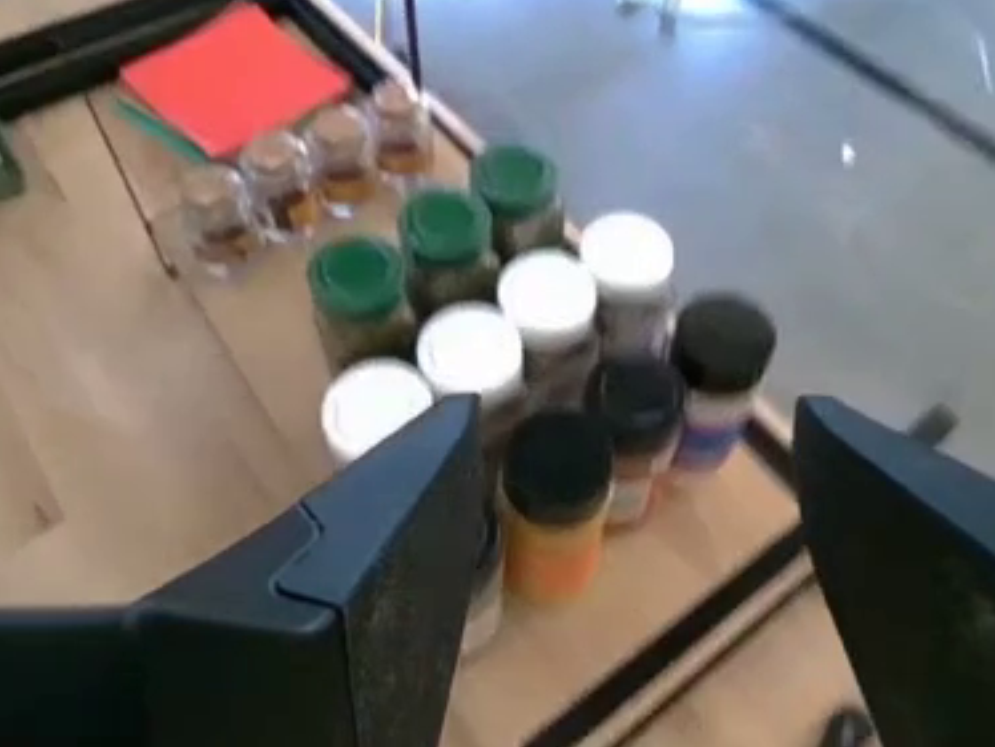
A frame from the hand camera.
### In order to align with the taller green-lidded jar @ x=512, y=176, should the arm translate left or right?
Left

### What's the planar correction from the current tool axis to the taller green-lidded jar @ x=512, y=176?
Left 3.6 cm and down 4.7 cm

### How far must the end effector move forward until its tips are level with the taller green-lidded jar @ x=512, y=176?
32.7 cm

